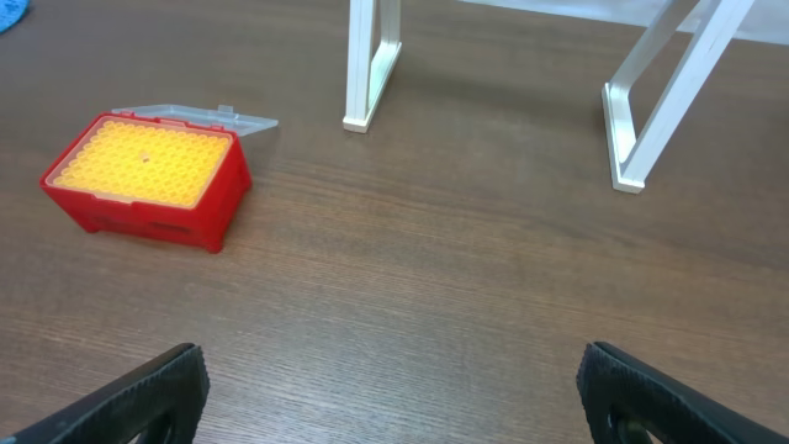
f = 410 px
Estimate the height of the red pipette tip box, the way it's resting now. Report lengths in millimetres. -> 60
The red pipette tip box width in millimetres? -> 98
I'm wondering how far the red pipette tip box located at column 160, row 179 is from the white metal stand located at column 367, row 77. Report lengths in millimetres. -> 206
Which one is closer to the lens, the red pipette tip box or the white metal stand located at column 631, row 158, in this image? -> red pipette tip box
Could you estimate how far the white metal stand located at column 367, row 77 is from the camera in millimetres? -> 391
